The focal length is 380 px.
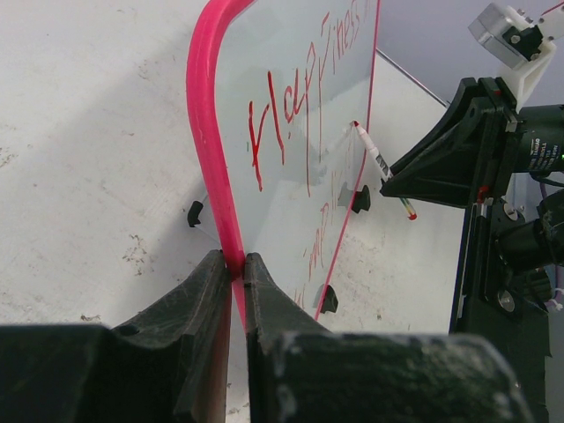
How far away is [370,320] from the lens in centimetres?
41.9

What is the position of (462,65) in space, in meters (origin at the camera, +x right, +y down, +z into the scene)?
(0.316, -0.257, 0.701)

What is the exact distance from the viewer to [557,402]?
1.644 feet

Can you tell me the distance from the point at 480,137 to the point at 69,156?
0.355 metres

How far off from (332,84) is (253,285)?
17.7 cm

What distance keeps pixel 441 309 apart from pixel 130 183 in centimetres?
38.8

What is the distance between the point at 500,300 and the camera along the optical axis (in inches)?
20.69

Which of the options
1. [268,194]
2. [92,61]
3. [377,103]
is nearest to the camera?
[268,194]

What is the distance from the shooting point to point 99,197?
0.330m

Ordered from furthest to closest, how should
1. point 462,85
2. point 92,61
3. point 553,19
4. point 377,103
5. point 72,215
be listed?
point 377,103 > point 92,61 > point 462,85 > point 72,215 > point 553,19

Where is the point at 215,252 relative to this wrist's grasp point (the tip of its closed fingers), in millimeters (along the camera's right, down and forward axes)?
(-6, -4, -11)

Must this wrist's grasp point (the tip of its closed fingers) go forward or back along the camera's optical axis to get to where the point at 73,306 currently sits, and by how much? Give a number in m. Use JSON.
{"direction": "forward", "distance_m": 0.137}

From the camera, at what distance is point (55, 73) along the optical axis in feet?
1.176

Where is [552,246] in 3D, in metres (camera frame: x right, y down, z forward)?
(0.328, 0.042, 0.488)

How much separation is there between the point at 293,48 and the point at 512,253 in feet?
1.668

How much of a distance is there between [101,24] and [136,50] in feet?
0.155

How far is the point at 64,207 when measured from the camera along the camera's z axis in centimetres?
31.2

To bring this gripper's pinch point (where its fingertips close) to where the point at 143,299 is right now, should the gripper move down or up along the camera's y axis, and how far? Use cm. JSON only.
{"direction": "down", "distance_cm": 5.6}

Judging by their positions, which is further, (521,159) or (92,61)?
(92,61)

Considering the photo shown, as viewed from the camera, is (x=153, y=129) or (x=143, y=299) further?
(x=153, y=129)

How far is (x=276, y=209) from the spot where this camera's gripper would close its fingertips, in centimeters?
3.5

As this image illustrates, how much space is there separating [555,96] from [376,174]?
1.332 feet

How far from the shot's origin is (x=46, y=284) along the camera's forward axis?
28.2 centimetres

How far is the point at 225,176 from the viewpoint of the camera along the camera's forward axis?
11.1cm

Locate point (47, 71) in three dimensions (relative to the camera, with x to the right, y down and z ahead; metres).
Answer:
(-0.231, -0.138, 0.355)

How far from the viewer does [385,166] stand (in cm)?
38.7

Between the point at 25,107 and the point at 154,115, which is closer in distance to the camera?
the point at 25,107
